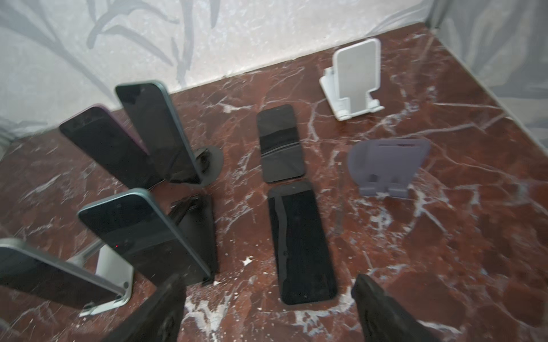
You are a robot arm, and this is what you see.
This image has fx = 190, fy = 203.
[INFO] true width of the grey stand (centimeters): 9.0
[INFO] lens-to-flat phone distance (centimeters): 25.7
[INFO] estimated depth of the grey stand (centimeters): 23.2
